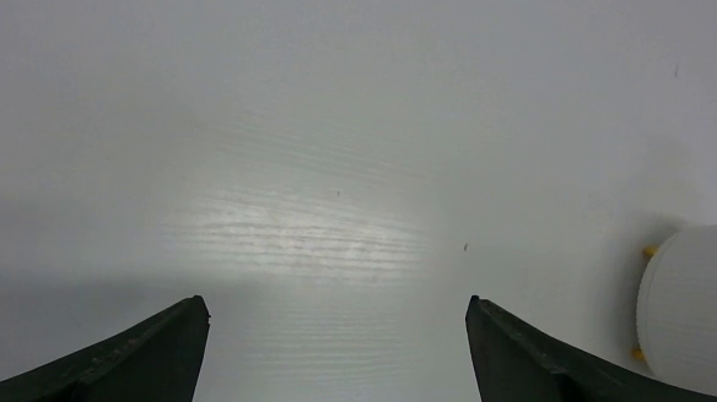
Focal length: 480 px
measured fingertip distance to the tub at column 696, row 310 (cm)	31.7
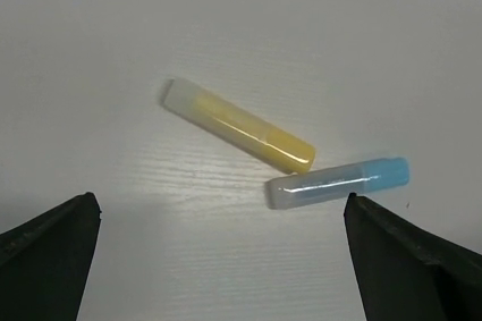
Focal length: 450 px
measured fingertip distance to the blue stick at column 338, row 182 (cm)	21.1
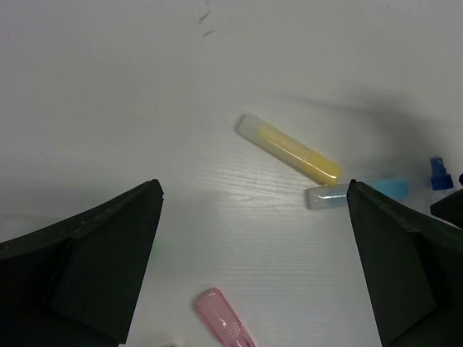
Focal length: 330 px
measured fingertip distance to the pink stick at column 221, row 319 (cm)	20.6
